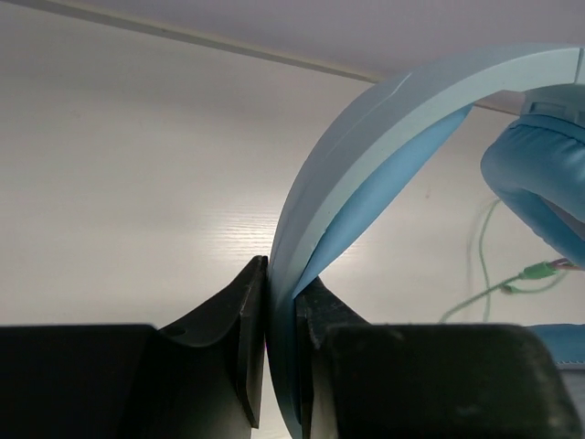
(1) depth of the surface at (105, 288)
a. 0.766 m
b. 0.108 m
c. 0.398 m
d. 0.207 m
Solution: c
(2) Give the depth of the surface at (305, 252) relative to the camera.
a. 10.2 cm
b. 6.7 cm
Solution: a
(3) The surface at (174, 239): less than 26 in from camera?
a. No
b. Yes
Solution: b
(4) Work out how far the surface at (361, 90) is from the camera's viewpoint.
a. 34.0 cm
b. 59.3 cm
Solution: b
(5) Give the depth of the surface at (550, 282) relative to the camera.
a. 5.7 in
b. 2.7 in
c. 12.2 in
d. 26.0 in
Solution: d
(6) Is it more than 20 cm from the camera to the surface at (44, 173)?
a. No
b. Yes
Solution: b
